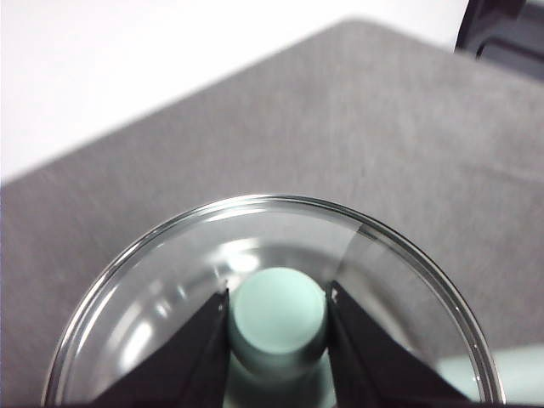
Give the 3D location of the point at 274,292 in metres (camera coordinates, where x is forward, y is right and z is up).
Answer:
(0.113, -0.001, -0.026)

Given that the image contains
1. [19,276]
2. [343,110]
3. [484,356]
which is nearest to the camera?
[484,356]

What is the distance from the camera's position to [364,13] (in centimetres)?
79.6

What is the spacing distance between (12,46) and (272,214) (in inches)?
14.30

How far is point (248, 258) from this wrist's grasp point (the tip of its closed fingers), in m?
0.067

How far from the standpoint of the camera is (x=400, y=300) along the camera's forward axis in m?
0.170

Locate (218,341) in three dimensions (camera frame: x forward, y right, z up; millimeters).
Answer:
(99, -15, -35)

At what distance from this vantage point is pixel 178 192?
1.453 feet

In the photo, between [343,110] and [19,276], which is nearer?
[19,276]

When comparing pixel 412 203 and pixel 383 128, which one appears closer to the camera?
pixel 412 203

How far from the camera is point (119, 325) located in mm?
163

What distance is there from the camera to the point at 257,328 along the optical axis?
0.346 ft

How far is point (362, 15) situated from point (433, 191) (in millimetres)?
502

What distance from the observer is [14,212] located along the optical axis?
0.417 metres

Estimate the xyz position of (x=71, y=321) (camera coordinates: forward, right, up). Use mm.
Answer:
(153, -82, -46)

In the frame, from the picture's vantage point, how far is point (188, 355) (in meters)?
0.082

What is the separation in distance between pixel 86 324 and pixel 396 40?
71.5cm

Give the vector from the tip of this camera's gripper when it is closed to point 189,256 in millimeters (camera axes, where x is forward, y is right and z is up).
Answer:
(59, -43, 5)

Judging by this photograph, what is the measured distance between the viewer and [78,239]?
39.5 cm

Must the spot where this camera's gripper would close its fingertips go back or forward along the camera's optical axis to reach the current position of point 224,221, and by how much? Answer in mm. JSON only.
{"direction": "forward", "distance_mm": 68}

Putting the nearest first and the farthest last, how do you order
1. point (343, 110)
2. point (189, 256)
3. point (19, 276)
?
point (189, 256), point (19, 276), point (343, 110)

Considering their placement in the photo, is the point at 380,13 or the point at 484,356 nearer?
the point at 484,356

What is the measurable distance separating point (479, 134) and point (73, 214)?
51.8cm

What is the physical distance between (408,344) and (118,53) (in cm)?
46.2

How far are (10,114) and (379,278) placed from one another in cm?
43.4

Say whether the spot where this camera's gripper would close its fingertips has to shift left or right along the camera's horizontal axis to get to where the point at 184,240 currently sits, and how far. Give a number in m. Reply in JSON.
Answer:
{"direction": "left", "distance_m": 0.046}

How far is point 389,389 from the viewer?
70 millimetres
